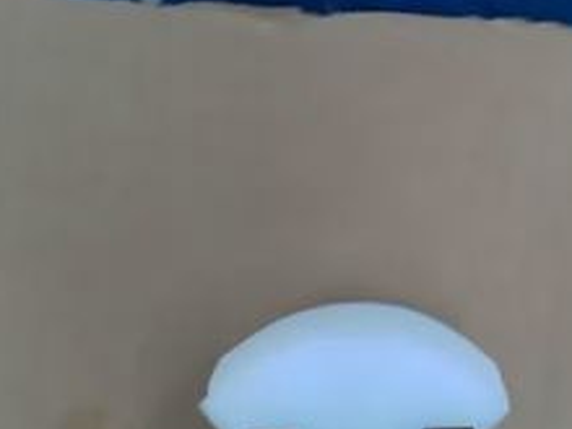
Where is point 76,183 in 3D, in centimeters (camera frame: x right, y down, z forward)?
(-5.1, -0.8, 29.2)

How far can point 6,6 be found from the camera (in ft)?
0.958

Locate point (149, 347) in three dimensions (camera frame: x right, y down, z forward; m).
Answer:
(-0.033, 0.032, 0.294)

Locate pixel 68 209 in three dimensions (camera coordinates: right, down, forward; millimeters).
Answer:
(-53, -1, 293)

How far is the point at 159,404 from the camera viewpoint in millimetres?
294

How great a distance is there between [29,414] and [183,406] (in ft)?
0.122

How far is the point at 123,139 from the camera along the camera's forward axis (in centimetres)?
29.1

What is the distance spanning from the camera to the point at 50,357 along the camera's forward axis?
0.295 metres

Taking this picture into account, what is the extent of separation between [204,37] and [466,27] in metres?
0.065

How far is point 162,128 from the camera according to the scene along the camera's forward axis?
11.46 inches

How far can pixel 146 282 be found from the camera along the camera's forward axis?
0.961 feet

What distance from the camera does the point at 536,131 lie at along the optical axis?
0.286 m

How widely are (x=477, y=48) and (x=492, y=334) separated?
0.233 ft

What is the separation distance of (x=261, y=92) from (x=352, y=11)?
1.19 inches

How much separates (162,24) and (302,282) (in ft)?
0.237

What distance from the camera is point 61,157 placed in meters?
0.292

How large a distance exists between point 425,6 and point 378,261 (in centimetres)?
6.4

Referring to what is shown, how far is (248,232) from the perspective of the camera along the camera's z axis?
291 millimetres
